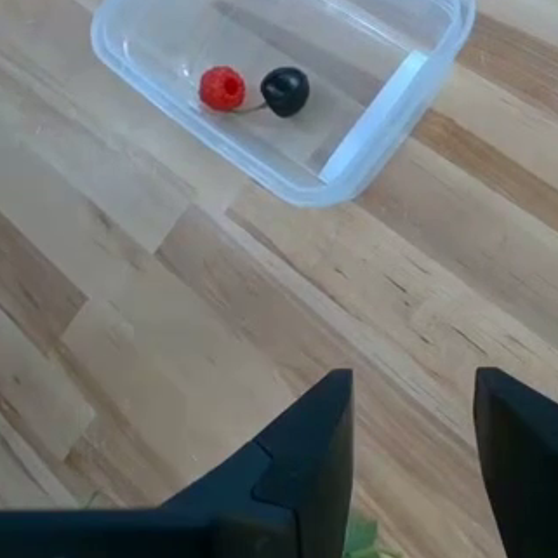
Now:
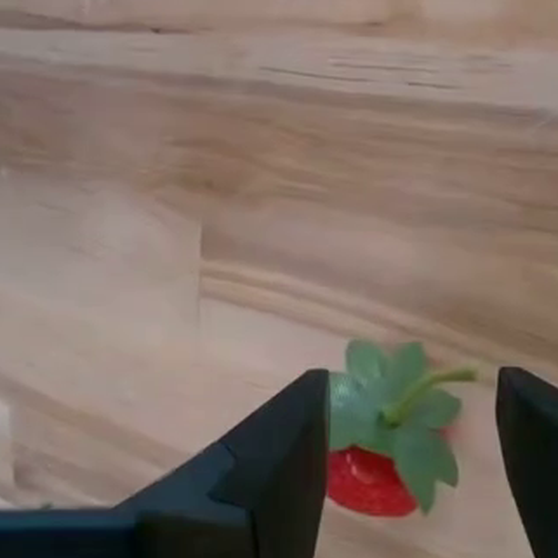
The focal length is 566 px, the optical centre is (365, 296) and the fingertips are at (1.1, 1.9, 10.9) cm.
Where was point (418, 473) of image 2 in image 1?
out of view
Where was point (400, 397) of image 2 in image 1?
[360, 551]
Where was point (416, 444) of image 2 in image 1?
out of view
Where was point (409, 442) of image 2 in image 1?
out of view
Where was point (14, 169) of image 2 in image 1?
[199, 295]
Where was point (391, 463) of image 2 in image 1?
out of view
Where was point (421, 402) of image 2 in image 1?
[367, 556]
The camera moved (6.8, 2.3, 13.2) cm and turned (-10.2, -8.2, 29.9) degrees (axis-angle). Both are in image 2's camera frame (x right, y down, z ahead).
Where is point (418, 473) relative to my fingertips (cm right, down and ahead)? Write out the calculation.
In image 1: out of view, so can't triangulate
Depth by eye ≈ 11.9 cm
Right of the camera = (x - centre x) · depth / focal length = (418 - 365) · 11.9 / 566 = 1.1 cm
Down from the camera = (y - centre y) · depth / focal length = (473 - 296) · 11.9 / 566 = 3.7 cm
Offset = (right, down, depth) - fingertips = (1.1, 3.7, 11.9) - (1.1, 1.9, 10.9) = (0.0, 1.8, 1.0) cm
Between the fingers? no
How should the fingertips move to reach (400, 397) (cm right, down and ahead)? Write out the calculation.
In image 1: (360, 551)
Lens distortion: small
With the camera's turn undone = (360, 551) rotated by (10.2, 8.2, -29.9) degrees = (535, 396)
Shift in x = 535 - 400 = 135 px
Pixels from centre = 535 - 365 = 170 px
Depth = (focal length · move right - pixels from centre · move ahead) / shift = (566 · 6.8 - 170 · 13.2) / 135 = (3848.8 - 2244) / 135 = 1604.8 / 135 = 11.9 cm
Right of the camera = (x - centre x) · depth / focal length = (400 - 365) · 11.9 / 566 = 0.7 cm
Down from the camera = (y - centre y) · depth / focal length = (397 - 296) · 11.9 / 566 = 2.1 cm
Offset = (right, down, depth) - fingertips = (0.7, 2.1, 11.9) - (1.1, 1.9, 10.9) = (-0.4, 0.2, 1.0) cm
Between the fingers? maybe
